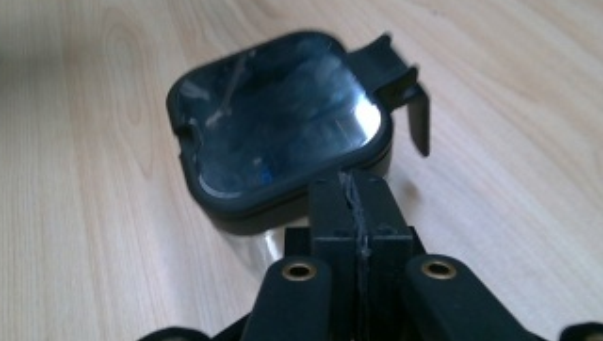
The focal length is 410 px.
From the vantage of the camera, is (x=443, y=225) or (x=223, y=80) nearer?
(x=223, y=80)

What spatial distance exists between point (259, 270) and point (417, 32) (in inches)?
7.93

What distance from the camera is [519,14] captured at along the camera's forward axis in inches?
11.38

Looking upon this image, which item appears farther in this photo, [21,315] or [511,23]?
[511,23]

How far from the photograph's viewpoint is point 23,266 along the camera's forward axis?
23.1 cm

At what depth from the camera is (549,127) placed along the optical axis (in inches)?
9.16

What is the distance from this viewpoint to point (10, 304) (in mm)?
219

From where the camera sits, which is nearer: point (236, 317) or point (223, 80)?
point (223, 80)

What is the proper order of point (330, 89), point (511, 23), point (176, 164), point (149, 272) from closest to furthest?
point (330, 89), point (149, 272), point (176, 164), point (511, 23)

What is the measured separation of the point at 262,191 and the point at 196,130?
36 millimetres

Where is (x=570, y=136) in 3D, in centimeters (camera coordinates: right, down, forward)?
(15.2, -1.9, 22.7)

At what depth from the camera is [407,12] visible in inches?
12.10

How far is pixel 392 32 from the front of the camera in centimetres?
29.7

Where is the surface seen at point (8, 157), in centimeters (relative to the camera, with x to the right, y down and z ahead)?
(-19.9, -0.9, 28.1)

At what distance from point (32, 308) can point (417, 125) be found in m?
0.218

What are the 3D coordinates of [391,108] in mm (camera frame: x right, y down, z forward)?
(35, -24, 158)

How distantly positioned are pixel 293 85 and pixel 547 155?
0.514 feet

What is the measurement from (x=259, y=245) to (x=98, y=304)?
87 mm

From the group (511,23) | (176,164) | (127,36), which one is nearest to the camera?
(176,164)

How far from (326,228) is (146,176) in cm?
20.2

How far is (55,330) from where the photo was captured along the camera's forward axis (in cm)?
20.7

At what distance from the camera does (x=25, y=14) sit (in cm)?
38.1

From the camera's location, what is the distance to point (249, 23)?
327 mm
